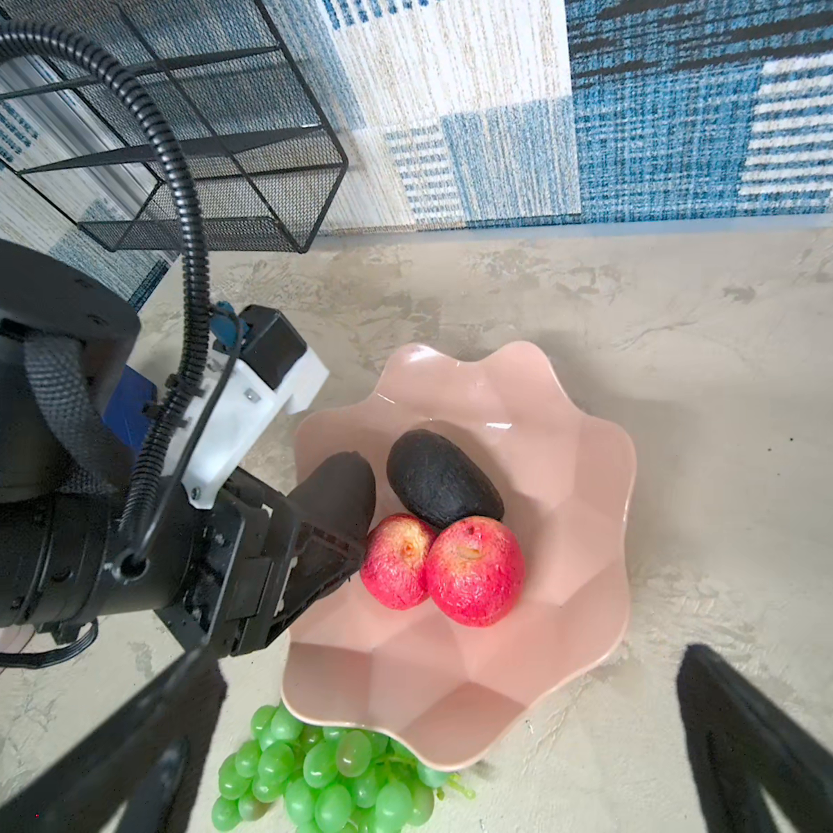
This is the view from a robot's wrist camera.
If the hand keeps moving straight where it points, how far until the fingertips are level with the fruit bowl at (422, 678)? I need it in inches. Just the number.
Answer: 5
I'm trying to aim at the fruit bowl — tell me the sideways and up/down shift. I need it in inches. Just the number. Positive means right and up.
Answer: (-1, -7)
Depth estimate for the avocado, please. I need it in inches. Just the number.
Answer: 12
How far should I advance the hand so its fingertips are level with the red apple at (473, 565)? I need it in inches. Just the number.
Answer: 6
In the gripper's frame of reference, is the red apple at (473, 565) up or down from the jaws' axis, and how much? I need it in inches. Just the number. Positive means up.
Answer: -4
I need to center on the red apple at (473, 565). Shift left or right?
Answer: right
